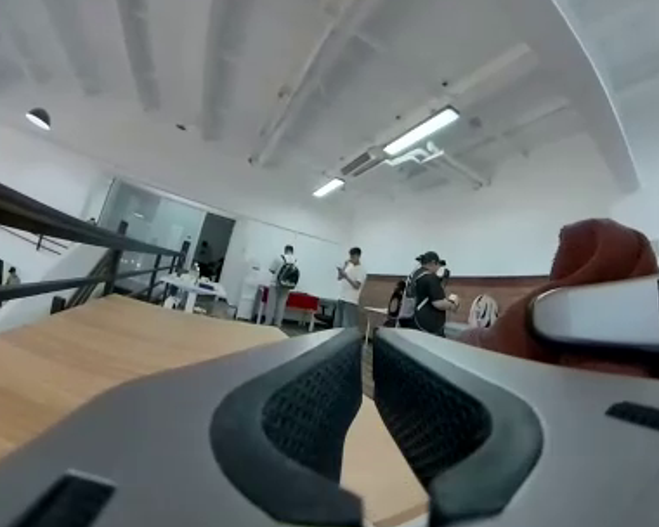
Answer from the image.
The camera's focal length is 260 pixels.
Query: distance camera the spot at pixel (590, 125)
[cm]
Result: 108
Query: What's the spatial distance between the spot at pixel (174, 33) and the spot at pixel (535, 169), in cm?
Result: 572
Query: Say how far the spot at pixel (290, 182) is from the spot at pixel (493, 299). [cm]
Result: 557
